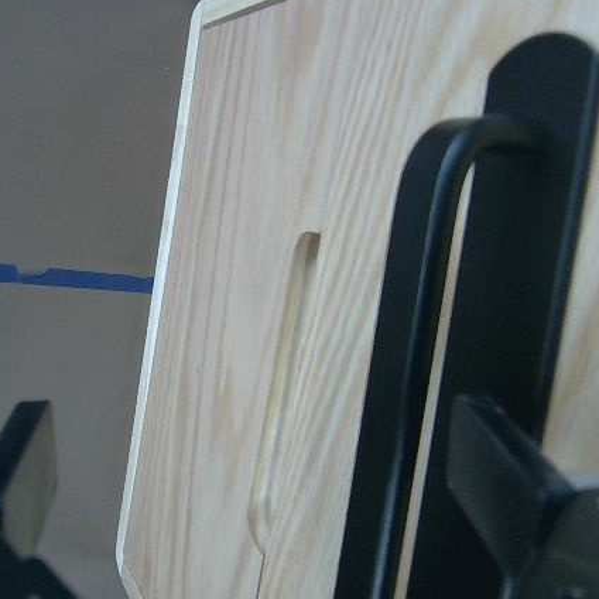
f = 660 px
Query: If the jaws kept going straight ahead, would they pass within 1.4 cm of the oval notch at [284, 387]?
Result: no
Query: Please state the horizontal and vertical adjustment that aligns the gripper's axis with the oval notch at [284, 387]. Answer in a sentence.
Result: To center the oval notch at [284, 387] on the tool axis, the gripper moves 17 mm right and 29 mm down.
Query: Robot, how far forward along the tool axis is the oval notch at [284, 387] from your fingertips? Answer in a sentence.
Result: Moving straight along its axis, the tool tip reaches the level of the oval notch at [284, 387] after 86 mm.
